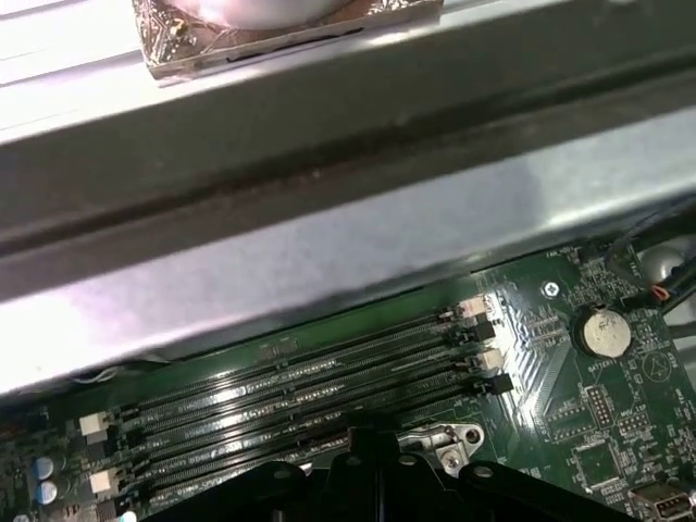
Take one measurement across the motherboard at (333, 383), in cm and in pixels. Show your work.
Real size ≈ 24.7 cm
Endpoints: (101, 384), (688, 382)
Size in the image = √((688 − 101)² + (384 − 382)²) = 587 px
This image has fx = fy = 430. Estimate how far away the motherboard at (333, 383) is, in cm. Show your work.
Distance = focal length × real size / size in the image = 430 × 24.7 / 587 = 18.1 cm
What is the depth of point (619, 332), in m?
0.178
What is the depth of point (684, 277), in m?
0.198
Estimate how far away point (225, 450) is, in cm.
17.1
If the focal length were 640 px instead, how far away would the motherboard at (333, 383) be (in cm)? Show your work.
Distance = focal length × real size / size in the image = 640 × 24.7 / 587 = 26.9 cm
